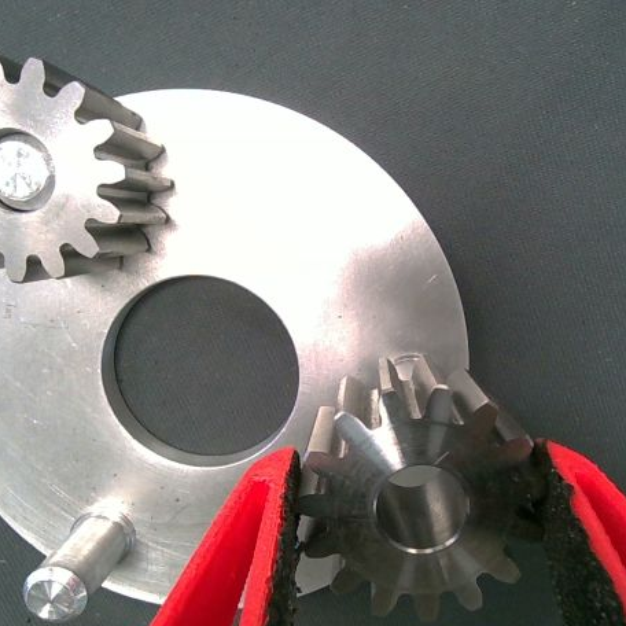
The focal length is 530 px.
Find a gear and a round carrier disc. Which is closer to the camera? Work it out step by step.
Gear: at (40, 177), depth ≈ 9.8 cm
Round carrier disc: at (280, 212), depth ≈ 12.6 cm
Compare the depths: 9.8 < 12.6
Answer: gear
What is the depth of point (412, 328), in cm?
13.3
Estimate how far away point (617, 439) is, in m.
0.15
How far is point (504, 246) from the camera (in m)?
0.14
